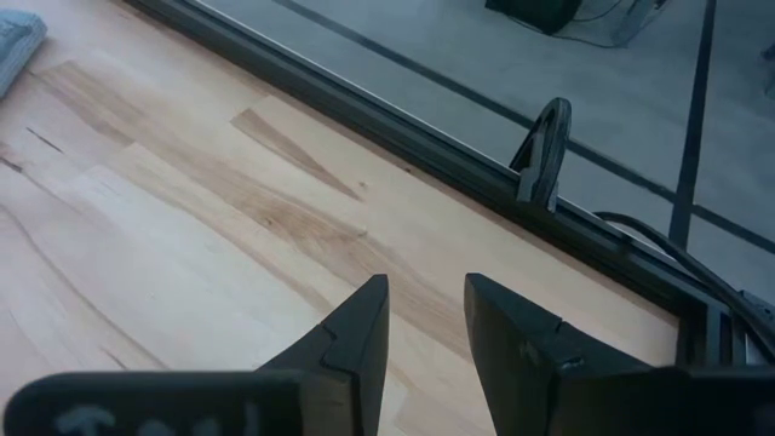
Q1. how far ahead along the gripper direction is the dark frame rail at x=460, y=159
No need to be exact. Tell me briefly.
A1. The axial distance from the jaws to the dark frame rail at x=460, y=159 is 0.15 meters.

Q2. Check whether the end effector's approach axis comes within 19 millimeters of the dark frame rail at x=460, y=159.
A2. No.

